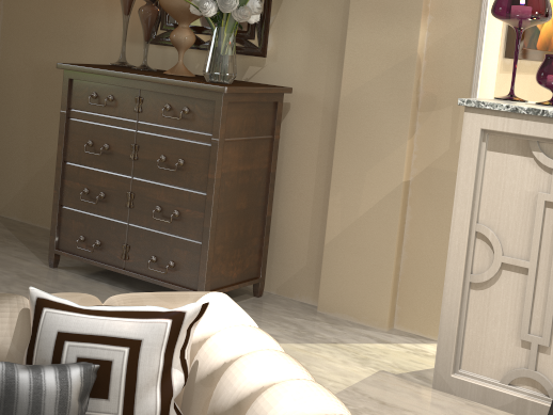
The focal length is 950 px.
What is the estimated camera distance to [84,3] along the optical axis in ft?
13.6

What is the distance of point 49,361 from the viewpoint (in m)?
1.38

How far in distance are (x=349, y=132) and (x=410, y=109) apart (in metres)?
0.25

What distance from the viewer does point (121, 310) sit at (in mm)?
1432

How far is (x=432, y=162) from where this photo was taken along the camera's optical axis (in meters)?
3.31

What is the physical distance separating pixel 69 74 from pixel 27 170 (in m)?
0.98

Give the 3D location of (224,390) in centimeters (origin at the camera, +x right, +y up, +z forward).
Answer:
(-7, -25, 135)

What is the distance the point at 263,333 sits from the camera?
1.48 meters

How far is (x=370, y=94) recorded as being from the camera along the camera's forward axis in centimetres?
334

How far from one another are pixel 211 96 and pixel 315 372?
99 cm

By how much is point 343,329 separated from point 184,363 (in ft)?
6.53

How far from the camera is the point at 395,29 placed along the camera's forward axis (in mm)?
3267

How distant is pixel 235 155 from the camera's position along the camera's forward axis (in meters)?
3.36

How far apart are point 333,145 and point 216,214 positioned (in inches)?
21.1

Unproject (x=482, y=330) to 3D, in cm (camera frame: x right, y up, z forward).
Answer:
(60, -36, 284)

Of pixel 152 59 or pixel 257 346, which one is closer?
pixel 257 346

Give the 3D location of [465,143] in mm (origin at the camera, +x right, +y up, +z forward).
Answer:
(552, 187, 2763)

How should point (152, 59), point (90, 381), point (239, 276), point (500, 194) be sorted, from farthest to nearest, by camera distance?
1. point (152, 59)
2. point (239, 276)
3. point (500, 194)
4. point (90, 381)

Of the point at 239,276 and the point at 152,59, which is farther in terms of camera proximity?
the point at 152,59

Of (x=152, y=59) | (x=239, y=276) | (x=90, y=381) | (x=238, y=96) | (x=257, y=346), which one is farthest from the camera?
(x=152, y=59)

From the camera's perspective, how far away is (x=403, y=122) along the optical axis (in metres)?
3.29

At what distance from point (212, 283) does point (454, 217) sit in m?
0.98

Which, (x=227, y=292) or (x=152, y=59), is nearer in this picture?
(x=227, y=292)
